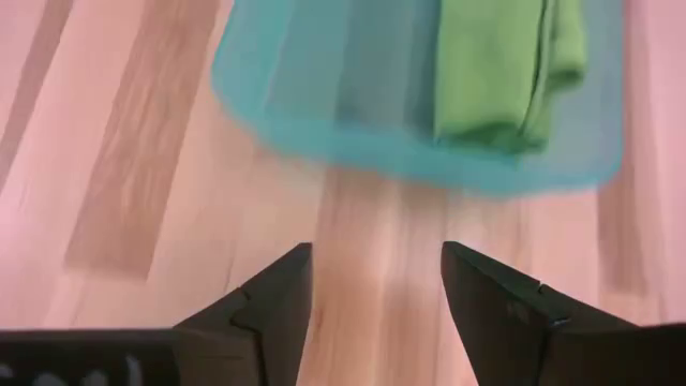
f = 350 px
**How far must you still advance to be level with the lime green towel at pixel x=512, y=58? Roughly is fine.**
~5 in.

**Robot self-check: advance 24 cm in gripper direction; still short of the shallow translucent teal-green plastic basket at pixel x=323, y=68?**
No.

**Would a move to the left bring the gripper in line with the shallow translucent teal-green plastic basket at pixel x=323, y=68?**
Yes.

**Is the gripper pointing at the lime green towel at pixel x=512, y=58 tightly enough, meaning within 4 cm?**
No.

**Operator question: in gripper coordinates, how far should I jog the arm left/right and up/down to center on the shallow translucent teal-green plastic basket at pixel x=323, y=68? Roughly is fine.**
Left by 1 in, then up by 2 in.

